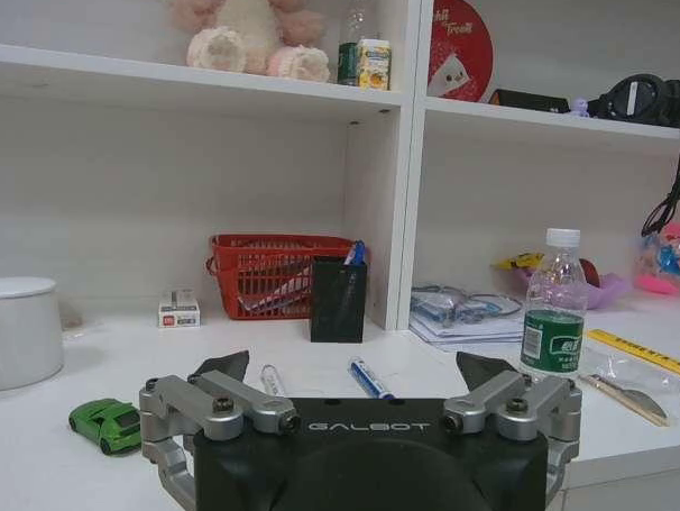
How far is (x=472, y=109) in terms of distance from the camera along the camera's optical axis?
0.648m

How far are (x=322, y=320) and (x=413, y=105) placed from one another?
12.82 inches

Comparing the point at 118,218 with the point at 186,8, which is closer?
the point at 186,8

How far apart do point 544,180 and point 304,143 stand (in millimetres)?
554

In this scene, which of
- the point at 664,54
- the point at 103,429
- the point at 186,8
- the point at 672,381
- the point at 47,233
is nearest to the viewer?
the point at 103,429

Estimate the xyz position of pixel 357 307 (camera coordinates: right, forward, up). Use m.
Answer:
(0.023, 0.594, -0.070)

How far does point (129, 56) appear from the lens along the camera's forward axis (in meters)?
0.709

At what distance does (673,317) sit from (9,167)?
47.39 inches

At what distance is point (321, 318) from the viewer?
23.25 inches

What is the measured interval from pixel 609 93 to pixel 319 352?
2.397 feet

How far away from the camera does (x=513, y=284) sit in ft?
3.297

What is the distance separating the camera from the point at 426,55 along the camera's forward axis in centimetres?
61.4

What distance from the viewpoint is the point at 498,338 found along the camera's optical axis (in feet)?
2.073

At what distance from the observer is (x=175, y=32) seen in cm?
72.3

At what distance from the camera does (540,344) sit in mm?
465

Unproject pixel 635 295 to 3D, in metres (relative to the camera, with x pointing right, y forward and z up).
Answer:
(0.685, 1.021, -0.094)

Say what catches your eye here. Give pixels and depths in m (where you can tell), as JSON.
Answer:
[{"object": "clear bottle", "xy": [553, 306]}, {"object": "green toy car", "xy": [104, 421], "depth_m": 0.332}]
